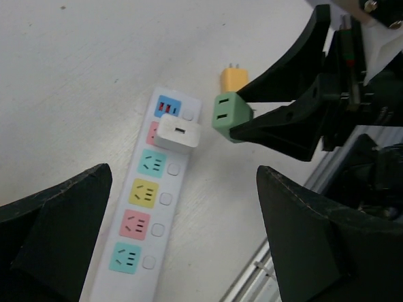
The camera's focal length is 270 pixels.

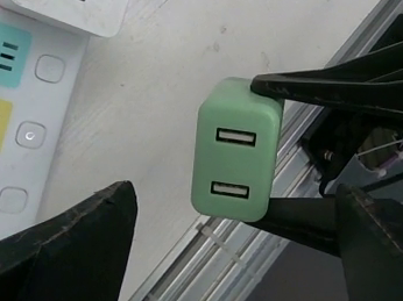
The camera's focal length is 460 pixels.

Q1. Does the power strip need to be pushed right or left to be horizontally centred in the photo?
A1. right

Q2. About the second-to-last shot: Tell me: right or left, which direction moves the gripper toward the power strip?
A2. left

